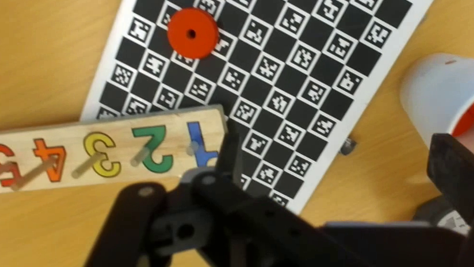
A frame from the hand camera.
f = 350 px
How wide should I open the fingers to get around the lone orange-red disc at <201, 34>? Use a full sentence.
Answer: From the image, the width of the lone orange-red disc at <201, 34> is estimated at 3.8 cm.
Measure the straight-line distance from the black-and-white checkered board at <292, 20> to the lone orange-red disc at <201, 34>. Use a full sentence.
Answer: The distance of the black-and-white checkered board at <292, 20> from the lone orange-red disc at <201, 34> is about 6.7 cm.
